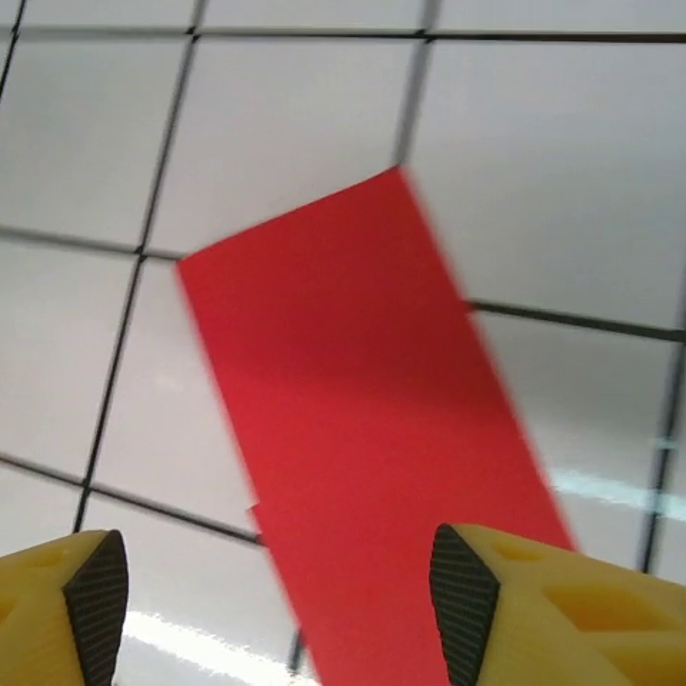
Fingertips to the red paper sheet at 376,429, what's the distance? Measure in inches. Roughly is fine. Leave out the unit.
4
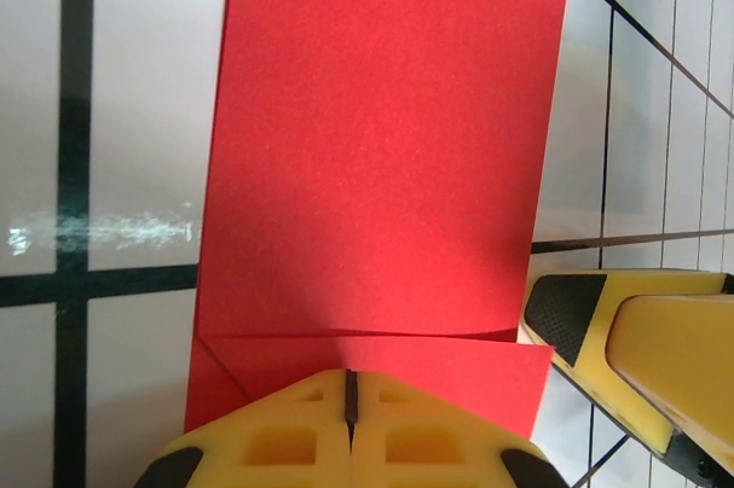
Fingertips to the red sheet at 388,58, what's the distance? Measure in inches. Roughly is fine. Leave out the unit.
3
